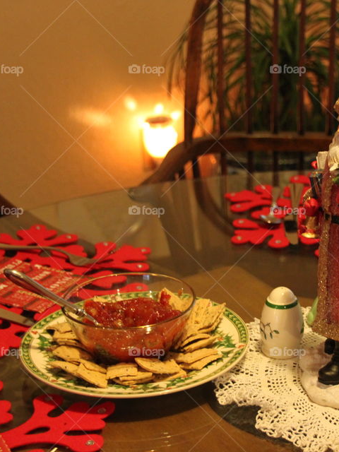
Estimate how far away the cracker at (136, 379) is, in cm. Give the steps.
Edge pixels: (115, 383), (154, 376)
Real span ≈ 4.9 cm
Span in the image = √((154 - 115)² + (383 - 376)²) = 40 px
Focal length ≈ 730 px
Depth = focal length × real span / span in the image = 730 × 4.9 / 40 = 89.4 cm
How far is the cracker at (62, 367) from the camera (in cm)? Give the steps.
Edge pixels: (49, 362), (78, 374)
Real span ≈ 4.0 cm
Span in the image = √((78 - 49)² + (374 - 362)²) = 31 px
Depth = focal length × real span / span in the image = 730 × 4.0 / 31 = 94.2 cm
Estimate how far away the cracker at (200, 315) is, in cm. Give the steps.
Edge pixels: (201, 297), (195, 328)
Real span ≈ 4.5 cm
Span in the image = √((201 - 195)² + (328 - 297)²) = 32 px
Depth = focal length × real span / span in the image = 730 × 4.5 / 32 = 102.7 cm
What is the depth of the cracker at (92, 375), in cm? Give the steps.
Edge pixels: (77, 369), (107, 383)
Real span ≈ 4.2 cm
Span in the image = √((107 - 77)² + (383 - 369)²) = 33 px
Depth = focal length × real span / span in the image = 730 × 4.2 / 33 = 92.9 cm
